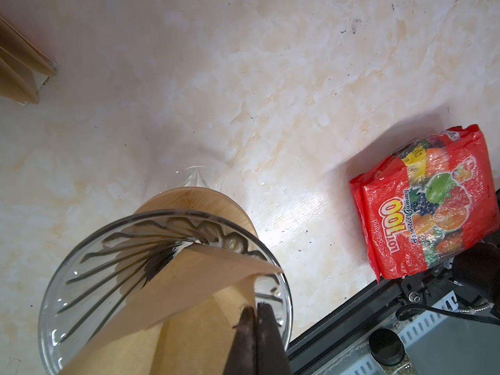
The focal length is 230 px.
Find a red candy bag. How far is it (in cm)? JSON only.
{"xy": [426, 204], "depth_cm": 28.1}
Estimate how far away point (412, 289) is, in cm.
33.9
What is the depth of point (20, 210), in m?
0.246
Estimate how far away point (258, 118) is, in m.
0.271
